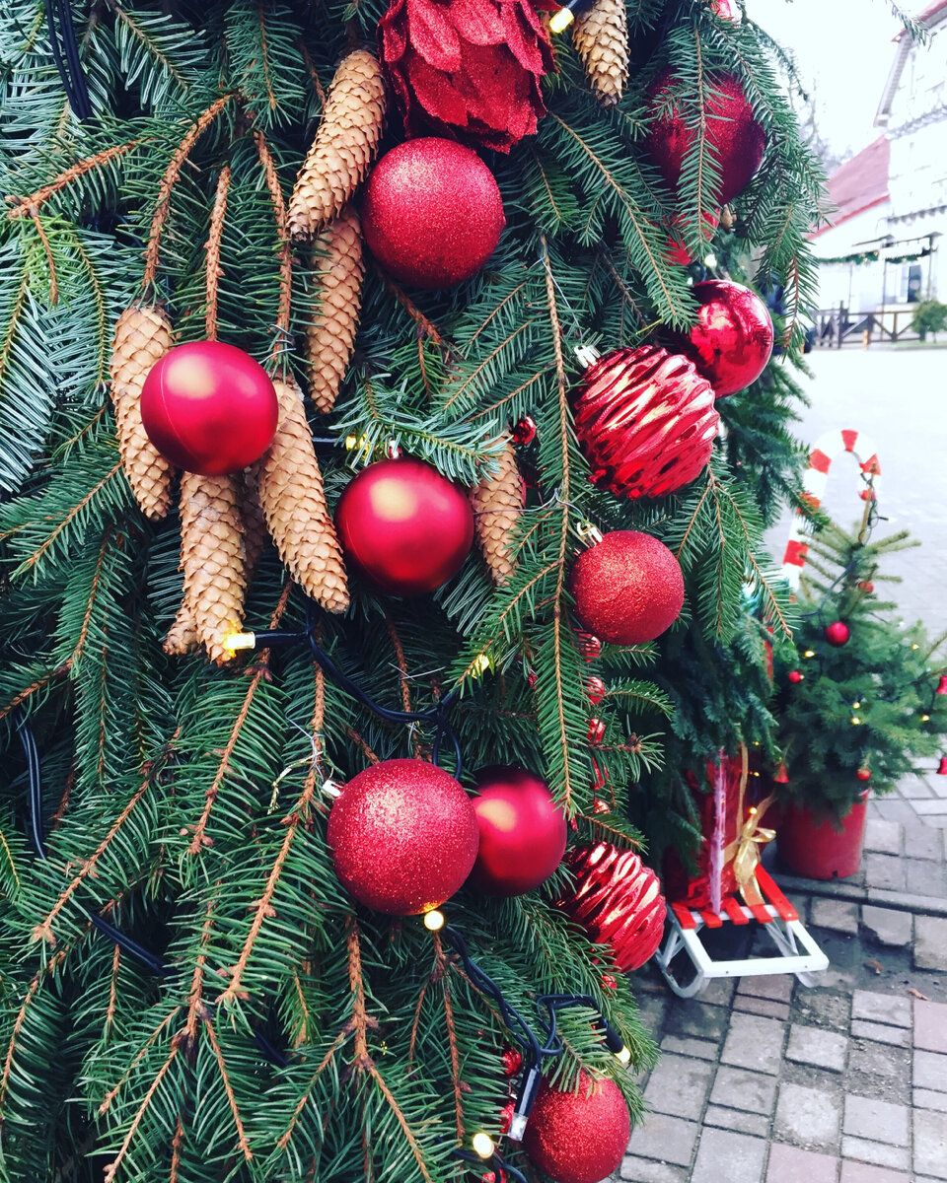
what length is the pine cone located at (300, 505)
11.3 centimetres.

Width across the red ornament ball located at (644, 421), please.
8.1 centimetres.

